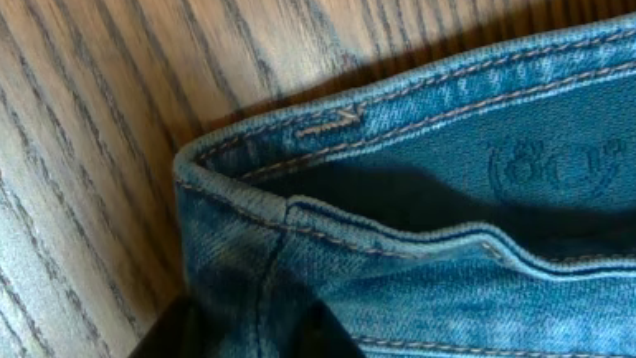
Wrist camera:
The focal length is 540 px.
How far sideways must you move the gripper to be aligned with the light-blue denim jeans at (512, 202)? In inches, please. right by 1.9 inches
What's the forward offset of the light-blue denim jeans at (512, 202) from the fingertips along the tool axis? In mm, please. 12 millimeters
